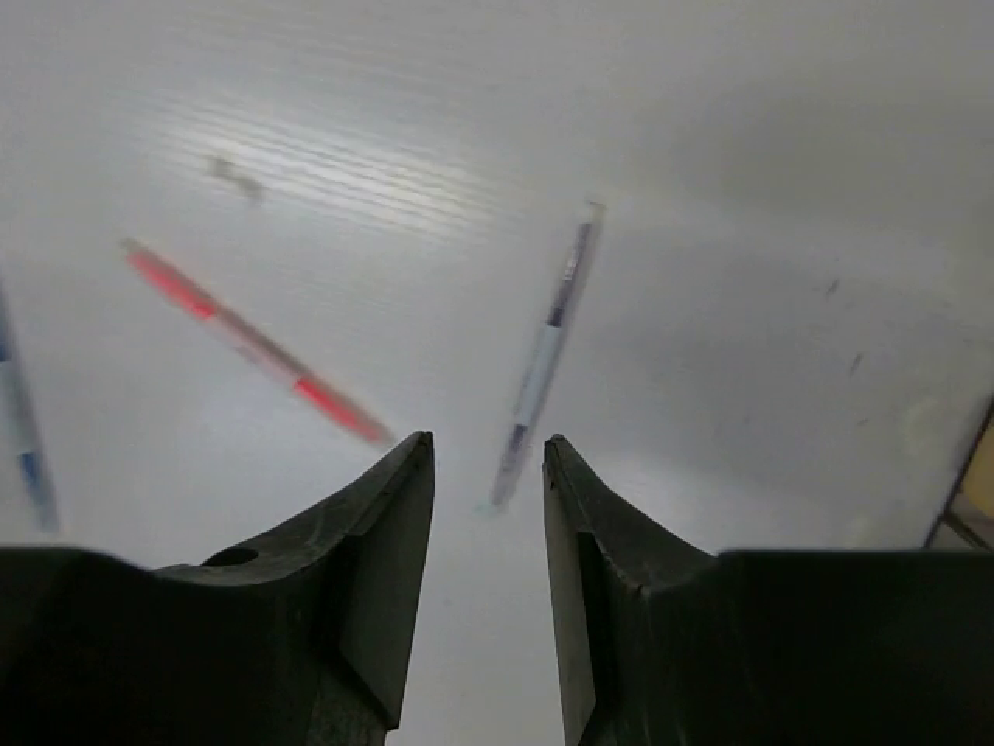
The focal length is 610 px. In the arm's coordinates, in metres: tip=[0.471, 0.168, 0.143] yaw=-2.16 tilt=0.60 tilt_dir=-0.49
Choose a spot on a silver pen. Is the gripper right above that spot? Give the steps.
Silver pen: at (547, 350)
Going straight down, the gripper lands at: (520, 332)
Error right in the picture ~ 0.012 m
Error up in the picture ~ -0.007 m
Picture right, in the arm's axes = (cos(yaw), sin(yaw)) = (cos(-2.16), sin(-2.16)) = (-0.556, -0.831)
Picture up, in the arm's axes = (-sin(yaw), cos(yaw)) = (0.831, -0.556)
Move = error right * picture right + error up * picture up = 0.012 * (-0.556, -0.831) + (-0.007) * (0.831, -0.556) = (-0.012, -0.006) m
Goal = tip + move = (0.471, 0.168) + (-0.012, -0.006) = (0.459, 0.162) m
Length of the move = sqrt((-0.012)**2 + (-0.006)**2) = 0.013 m
Lined up (within 0.02 m)? 0.013 < 0.02, so yes
